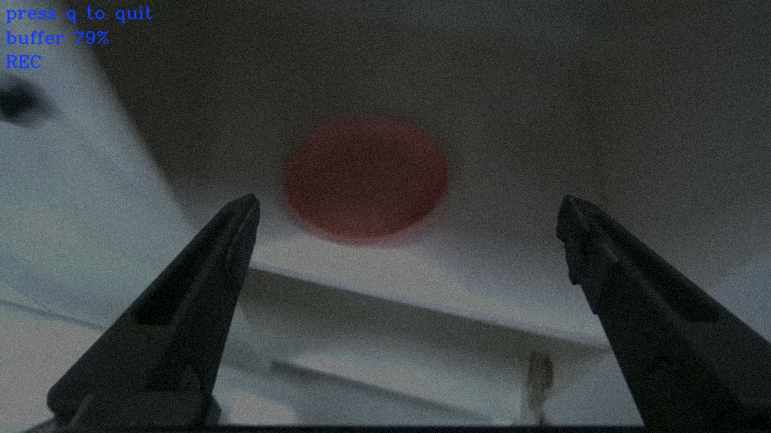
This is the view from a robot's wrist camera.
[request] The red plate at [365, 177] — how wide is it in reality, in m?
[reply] 0.169
